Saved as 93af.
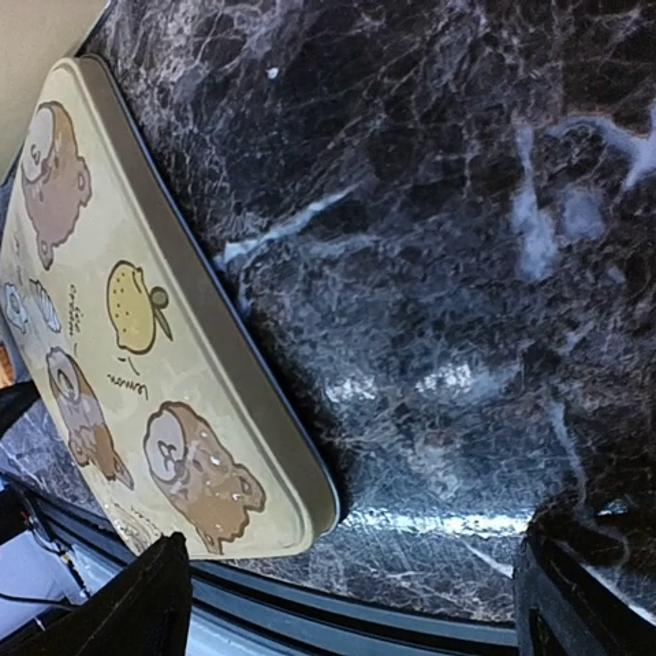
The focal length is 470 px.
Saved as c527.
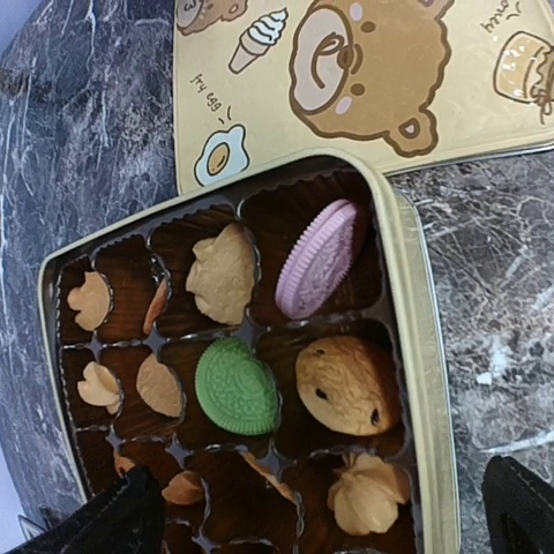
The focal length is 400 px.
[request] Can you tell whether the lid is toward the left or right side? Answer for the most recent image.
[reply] right
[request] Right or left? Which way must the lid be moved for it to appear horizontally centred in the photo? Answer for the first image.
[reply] right
